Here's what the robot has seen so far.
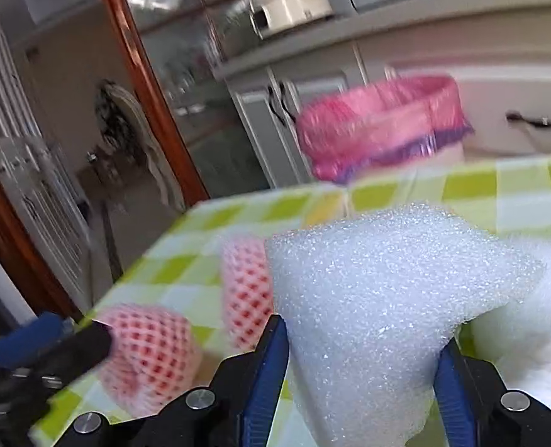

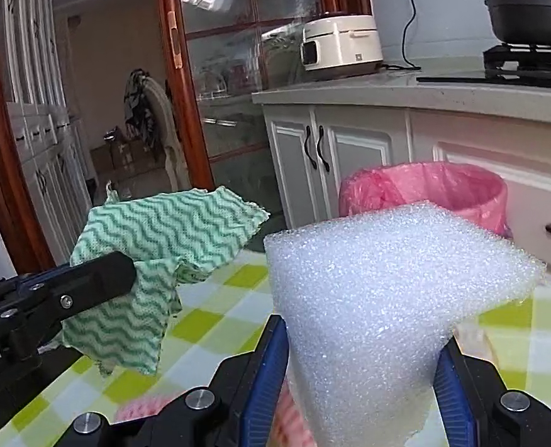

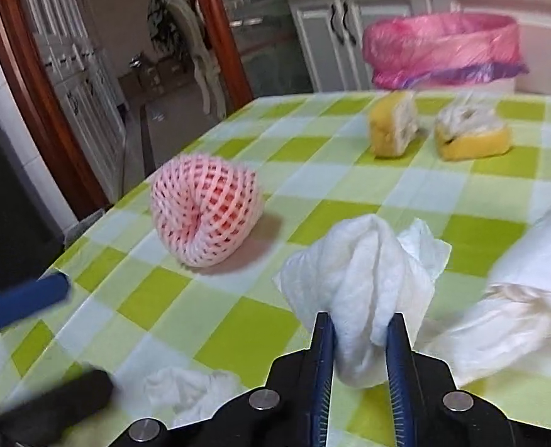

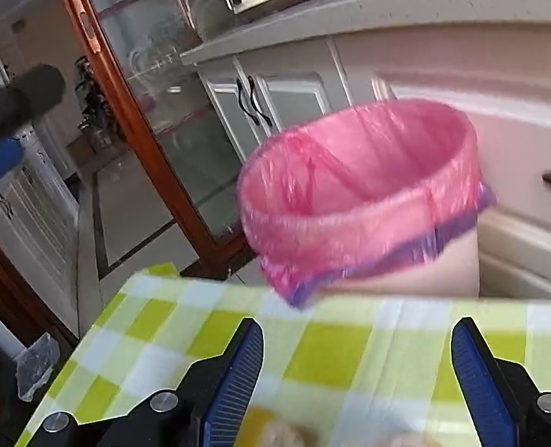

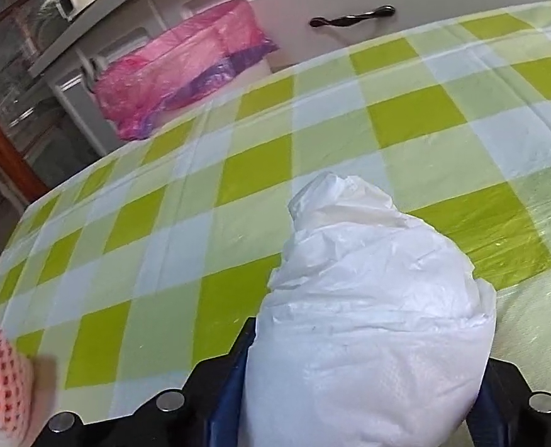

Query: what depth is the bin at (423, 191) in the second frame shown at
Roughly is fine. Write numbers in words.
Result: sixty-three centimetres
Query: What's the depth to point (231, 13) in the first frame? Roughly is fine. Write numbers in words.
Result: one hundred forty-eight centimetres
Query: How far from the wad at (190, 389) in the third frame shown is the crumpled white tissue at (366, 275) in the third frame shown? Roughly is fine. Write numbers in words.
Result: fifteen centimetres
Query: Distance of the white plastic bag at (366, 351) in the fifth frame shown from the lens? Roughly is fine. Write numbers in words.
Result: eight centimetres
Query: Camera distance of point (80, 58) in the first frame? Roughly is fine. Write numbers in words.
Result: four hundred fifty-three centimetres
